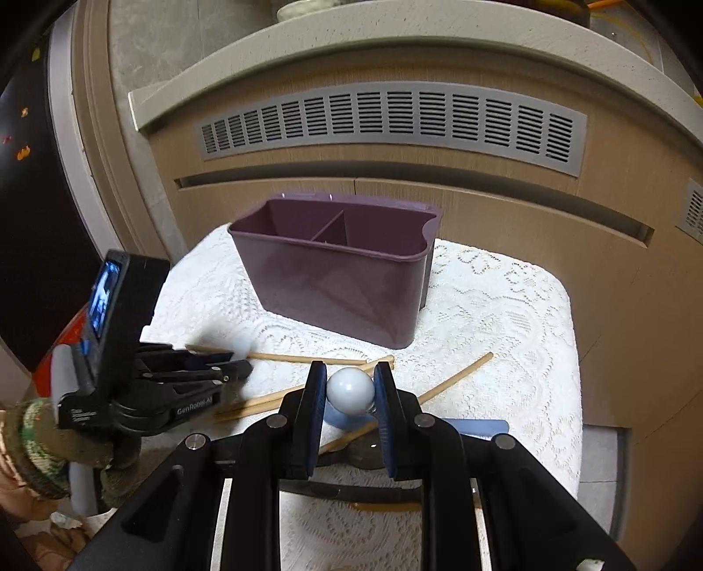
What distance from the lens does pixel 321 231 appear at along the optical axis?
24.0 centimetres

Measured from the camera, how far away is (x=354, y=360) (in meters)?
0.24

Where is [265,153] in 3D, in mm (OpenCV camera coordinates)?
(-130, -223, 361)

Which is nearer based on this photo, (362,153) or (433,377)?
(433,377)

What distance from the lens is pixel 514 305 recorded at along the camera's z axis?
0.865 ft

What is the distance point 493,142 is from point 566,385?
265mm

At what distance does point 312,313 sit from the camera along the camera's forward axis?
0.860 ft

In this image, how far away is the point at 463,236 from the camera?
0.33m

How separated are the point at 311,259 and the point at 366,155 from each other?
0.622 ft

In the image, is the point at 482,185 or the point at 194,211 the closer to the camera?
the point at 482,185

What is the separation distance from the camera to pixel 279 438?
0.241 ft

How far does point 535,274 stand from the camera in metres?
0.29

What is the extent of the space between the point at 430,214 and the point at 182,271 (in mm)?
390

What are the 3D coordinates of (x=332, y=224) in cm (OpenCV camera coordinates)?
(-1.6, -6.9, 24.8)

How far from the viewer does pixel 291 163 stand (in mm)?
366

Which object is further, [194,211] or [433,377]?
[194,211]

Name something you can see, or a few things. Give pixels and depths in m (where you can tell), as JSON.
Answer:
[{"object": "purple two-compartment utensil holder", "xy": [334, 277], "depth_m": 0.212}, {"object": "lace-covered table", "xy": [497, 316]}, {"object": "blue spoon", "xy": [479, 427], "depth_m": 0.174}, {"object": "grey vent", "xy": [391, 119], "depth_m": 0.265}, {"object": "pale round-ended spoon", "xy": [350, 390], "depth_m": 0.108}]

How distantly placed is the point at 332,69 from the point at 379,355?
1.096ft
